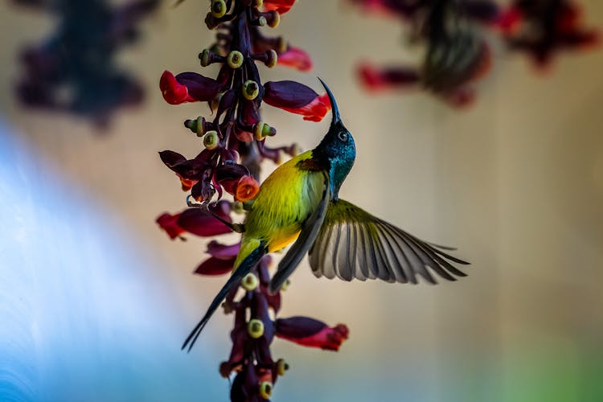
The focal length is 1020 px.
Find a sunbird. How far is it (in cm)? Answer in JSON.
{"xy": [326, 226], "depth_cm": 33.7}
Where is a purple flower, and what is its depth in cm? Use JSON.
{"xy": [197, 221], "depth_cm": 29.5}
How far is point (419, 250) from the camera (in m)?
0.322
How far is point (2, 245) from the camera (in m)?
0.380
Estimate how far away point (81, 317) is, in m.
0.435
